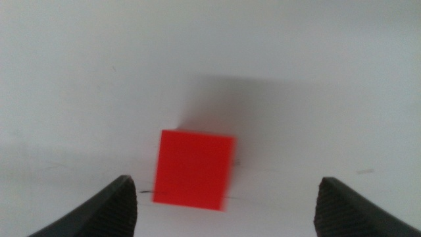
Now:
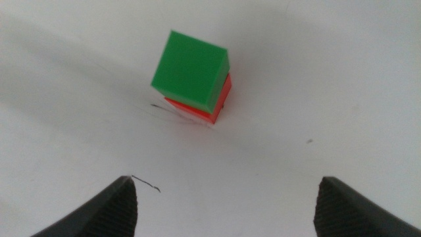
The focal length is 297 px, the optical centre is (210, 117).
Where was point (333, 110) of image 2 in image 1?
[370, 115]
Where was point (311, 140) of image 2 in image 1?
[354, 165]
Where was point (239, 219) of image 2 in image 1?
out of view
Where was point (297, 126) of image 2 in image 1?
[330, 152]
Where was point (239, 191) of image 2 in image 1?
out of view
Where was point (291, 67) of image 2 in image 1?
[297, 75]
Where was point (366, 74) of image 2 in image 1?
[396, 53]
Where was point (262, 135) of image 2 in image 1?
[289, 180]
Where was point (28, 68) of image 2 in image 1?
out of view
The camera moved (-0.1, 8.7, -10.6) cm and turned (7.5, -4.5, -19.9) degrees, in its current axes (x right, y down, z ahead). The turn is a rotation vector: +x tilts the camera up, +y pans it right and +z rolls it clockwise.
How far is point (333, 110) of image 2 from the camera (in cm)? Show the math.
Same point in image 1: (370, 115)
Lens distortion: small
Without the rotation = (370, 115) rotated by (-7.5, 4.5, 19.9) degrees = (388, 217)
Disparity in y = 217 - 110 = 107 px
Pixels from centre = 217 - 117 = 100 px
Depth = (focal length * move down - pixels from centre * move ahead) / disparity = (297 * 8.7 - 100 * (-10.6)) / 107 = (2583.9 - (-1060)) / 107 = 3643.9 / 107 = 34.1 cm
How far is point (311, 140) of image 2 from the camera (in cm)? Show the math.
Same point in image 1: (354, 165)
Lens distortion: small
Without the rotation = (354, 165) rotated by (-7.5, 4.5, 19.9) degrees = (356, 263)
Disparity in y = 263 - 140 = 123 px
Pixels from centre = 263 - 117 = 146 px
Depth = (focal length * move down - pixels from centre * move ahead) / disparity = (297 * 8.7 - 146 * (-10.6)) / 123 = (2583.9 - (-1547.6)) / 123 = 4131.5 / 123 = 33.6 cm
